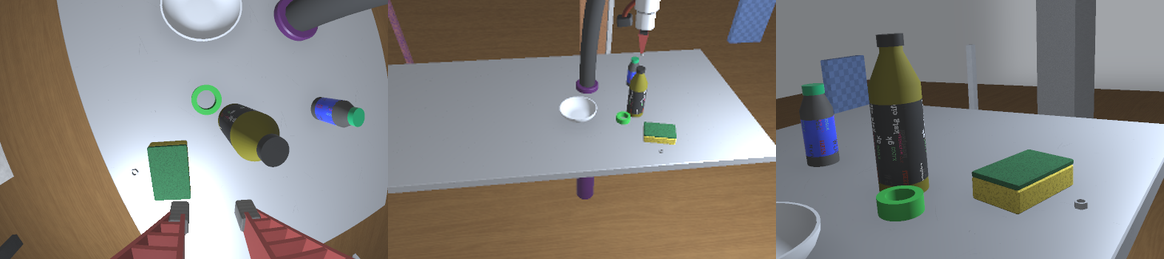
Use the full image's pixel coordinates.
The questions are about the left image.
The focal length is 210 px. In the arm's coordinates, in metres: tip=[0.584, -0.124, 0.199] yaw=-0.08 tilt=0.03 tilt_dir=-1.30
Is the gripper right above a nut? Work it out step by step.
Nut: pixel (135, 170)
Spot straight below the gripper: (194, 118)
Offset right in the picture ≈ -0.110 m
Offset up in the picture ≈ -0.096 m
Picture right, in the arm's axes = (cos(yaw), sin(yaw)) = (cos(-0.08), sin(-0.08)) = (0.997, -0.080)
Picture up, in the arm's axes = (-sin(yaw), cos(yaw)) = (0.080, 0.997)
Move = offset right · picture right + offset up · picture up = -0.110 · (0.997, -0.080) + (-0.096) · (0.080, 0.997) = (-0.117, -0.087) m
New position = tip + move = (0.584, -0.124) + (-0.117, -0.087) = (0.467, -0.211) m
Length of the move = √((-0.117)² + (-0.087)²) = 0.146 m
Lined up (within 0.02 m)? 0.146 ≥ 0.02, so no
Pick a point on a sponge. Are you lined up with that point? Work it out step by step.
Sponge: pixel (169, 170)
Spot straight below the gripper: (194, 118)
Offset right in the picture ≈ -0.043 m
Offset up in the picture ≈ -0.085 m
Picture right, in the arm's axes = (cos(yaw), sin(yaw)) = (cos(-0.08), sin(-0.08)) = (0.997, -0.080)
Picture up, in the arm's axes = (-sin(yaw), cos(yaw)) = (0.080, 0.997)
Move = offset right · picture right + offset up · picture up = -0.043 · (0.997, -0.080) + (-0.085) · (0.080, 0.997) = (-0.050, -0.081) m
New position = tip + move = (0.584, -0.124) + (-0.050, -0.081) = (0.534, -0.205) m
Length of the move = √((-0.050)² + (-0.081)²) = 0.095 m
Lined up (within 0.02 m)? 0.095 ≥ 0.02, so no
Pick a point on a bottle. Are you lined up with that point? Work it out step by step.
Bottle: pixel (253, 134)
Spot straight below the gripper: (194, 118)
Offset right in the picture ≈ 0.057 m
Offset up in the picture ≈ 0.006 m (as if seen from straight overhead; perspective puts the point's pixel below the landing spot)
Picture right, in the arm's axes = (cos(yaw), sin(yaw)) = (cos(-0.08), sin(-0.08)) = (0.997, -0.080)
Picture up, in the arm's axes = (-sin(yaw), cos(yaw)) = (0.080, 0.997)
Move = offset right · picture right + offset up · picture up = 0.057 · (0.997, -0.080) + 0.006 · (0.080, 0.997) = (0.057, 0.001) m
New position = tip + move = (0.584, -0.124) + (0.057, 0.001) = (0.641, -0.123) m
Length of the move = √(0.057² + 0.001²) = 0.057 m
Lined up (within 0.02 m)? 0.057 ≥ 0.02, so no
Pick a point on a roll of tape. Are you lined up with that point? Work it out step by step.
Roll of tape: pixel (216, 100)
Spot straight below the gripper: (194, 118)
Offset right in the picture ≈ 0.036 m
Offset up in the picture ≈ 0.032 m
Picture right, in the arm's axes = (cos(yaw), sin(yaw)) = (cos(-0.08), sin(-0.08)) = (0.997, -0.080)
Picture up, in the arm's axes = (-sin(yaw), cos(yaw)) = (0.080, 0.997)
Move = offset right · picture right + offset up · picture up = 0.036 · (0.997, -0.080) + 0.032 · (0.080, 0.997) = (0.038, 0.029) m
New position = tip + move = (0.584, -0.124) + (0.038, 0.029) = (0.622, -0.095) m
Length of the move = √(0.038² + 0.029²) = 0.048 m
Lined up (within 0.02 m)? 0.048 ≥ 0.02, so no
